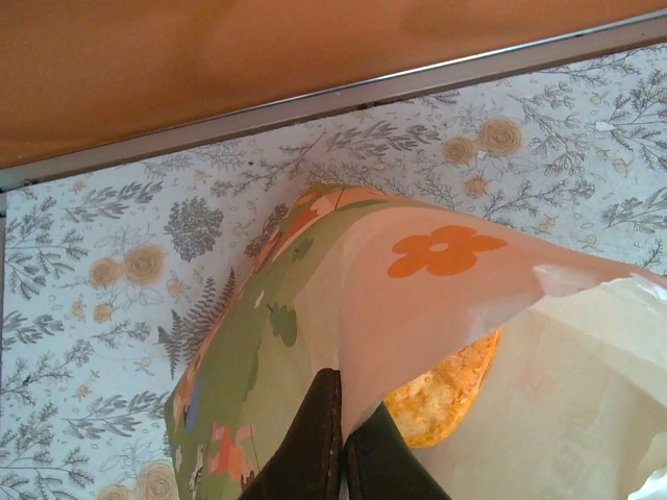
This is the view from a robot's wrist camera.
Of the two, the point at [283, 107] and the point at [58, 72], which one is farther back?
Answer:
The point at [283, 107] is more distant.
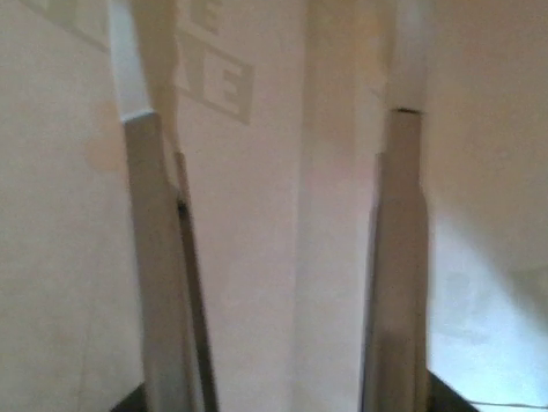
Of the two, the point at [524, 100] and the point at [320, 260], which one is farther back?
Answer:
The point at [320, 260] is more distant.
